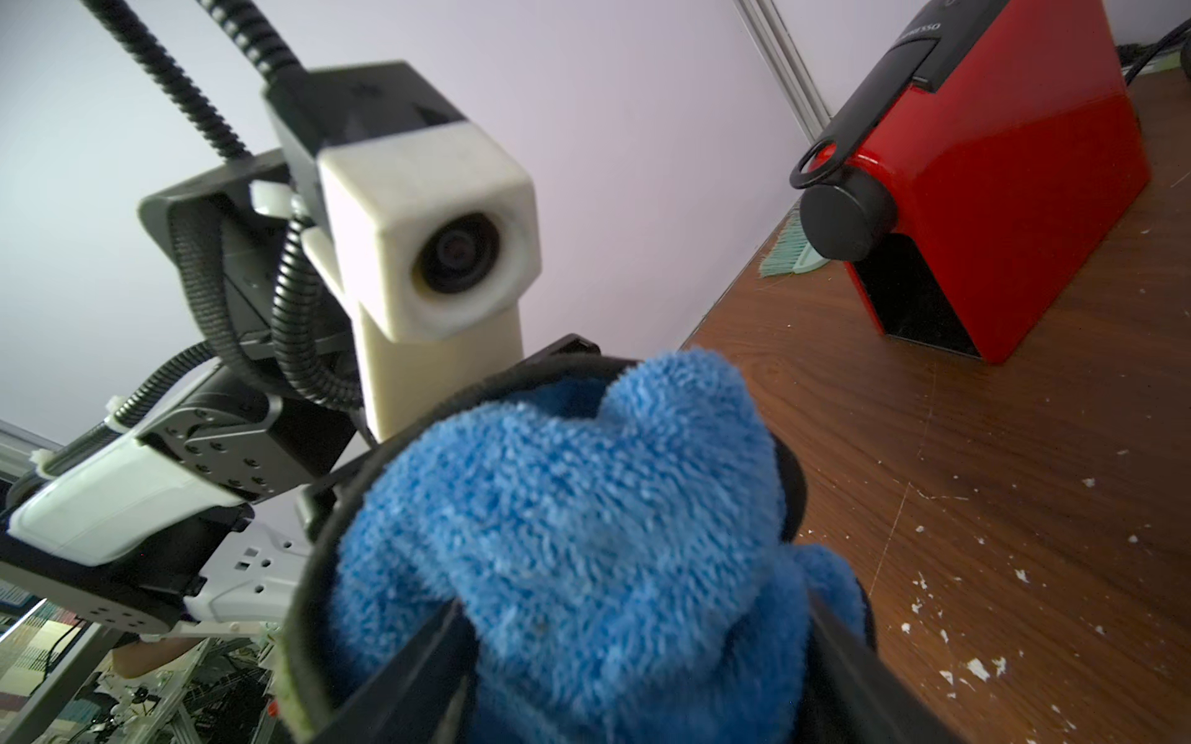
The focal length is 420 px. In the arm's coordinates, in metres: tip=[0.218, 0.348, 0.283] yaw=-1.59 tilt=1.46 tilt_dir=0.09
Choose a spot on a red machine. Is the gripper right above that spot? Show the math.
Red machine: at (974, 177)
Going straight down, the gripper lands at: (614, 611)
Error right in the image: about 0.192 m
Error up in the image: about 0.240 m
Image right, in the arm's axes = (cos(yaw), sin(yaw)) = (cos(-1.59), sin(-1.59)) = (-0.019, -1.000)
Image up, in the arm's axes = (-sin(yaw), cos(yaw)) = (1.000, -0.019)
Move = error right * image right + error up * image up = 0.192 * (-0.019, -1.000) + 0.240 * (1.000, -0.019) = (0.236, -0.197) m
Target = tip + move = (0.218, 0.348) + (0.236, -0.197) = (0.454, 0.151) m
Length of the move = sqrt(0.236^2 + (-0.197)^2) = 0.307 m
Lined up (within 0.02 m)? 0.307 >= 0.02, so no
